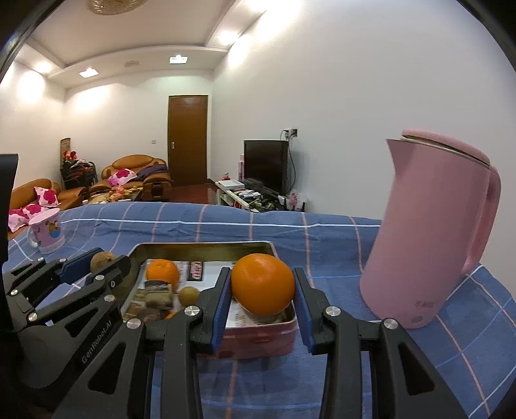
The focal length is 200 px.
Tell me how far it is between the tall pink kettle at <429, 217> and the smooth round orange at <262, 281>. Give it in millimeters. 165 mm
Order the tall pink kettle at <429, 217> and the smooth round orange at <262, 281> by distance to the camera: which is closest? The smooth round orange
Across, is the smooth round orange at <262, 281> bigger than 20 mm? Yes
